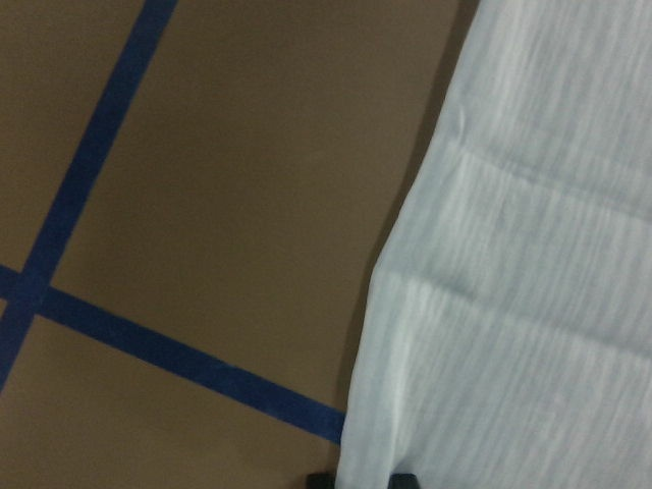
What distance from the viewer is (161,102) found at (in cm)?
15.3

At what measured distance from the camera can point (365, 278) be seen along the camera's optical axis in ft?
0.495

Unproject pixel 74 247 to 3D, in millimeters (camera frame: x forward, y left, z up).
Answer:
(151, 80, 0)

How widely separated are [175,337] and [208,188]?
0.048 metres

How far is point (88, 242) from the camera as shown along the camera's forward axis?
15.1cm

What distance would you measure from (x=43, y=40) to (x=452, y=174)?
14.0cm

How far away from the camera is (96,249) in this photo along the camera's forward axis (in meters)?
0.151

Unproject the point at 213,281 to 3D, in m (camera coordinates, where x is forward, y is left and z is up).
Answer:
(0.151, 0.036, -0.011)

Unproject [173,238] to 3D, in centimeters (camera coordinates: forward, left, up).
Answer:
(15.2, 4.9, 0.3)

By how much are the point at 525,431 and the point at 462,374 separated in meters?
0.026

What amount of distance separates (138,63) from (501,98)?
0.117 m

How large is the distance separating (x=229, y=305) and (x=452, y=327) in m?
0.070

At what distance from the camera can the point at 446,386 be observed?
147mm

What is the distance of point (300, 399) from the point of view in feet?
0.489

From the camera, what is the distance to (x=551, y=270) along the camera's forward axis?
5.83 inches

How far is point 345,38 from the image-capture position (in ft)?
0.505

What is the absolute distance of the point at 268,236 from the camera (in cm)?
15.1

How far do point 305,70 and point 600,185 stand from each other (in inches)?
3.96
